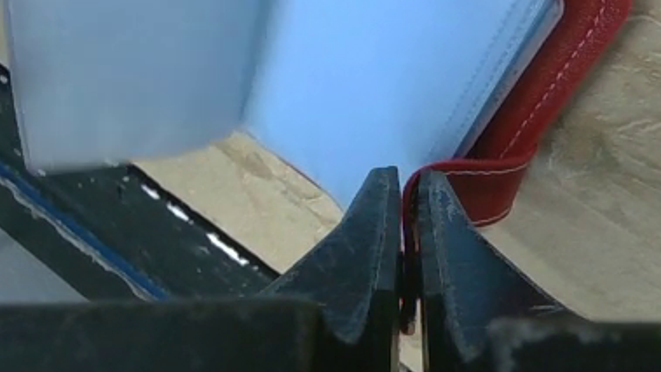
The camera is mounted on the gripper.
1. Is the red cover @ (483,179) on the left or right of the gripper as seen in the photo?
right
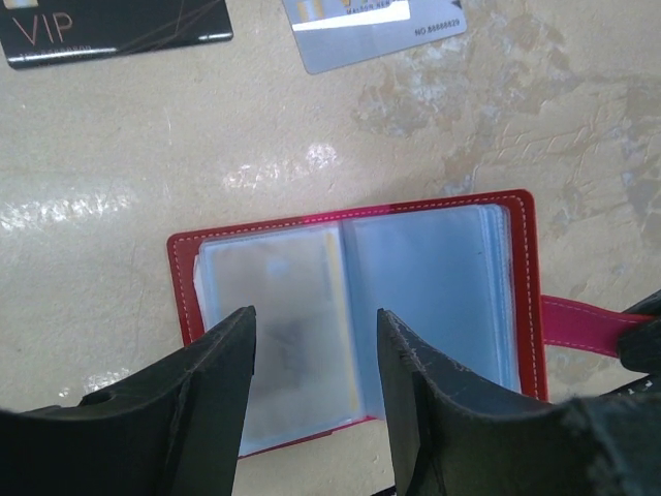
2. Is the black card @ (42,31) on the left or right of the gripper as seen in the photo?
left
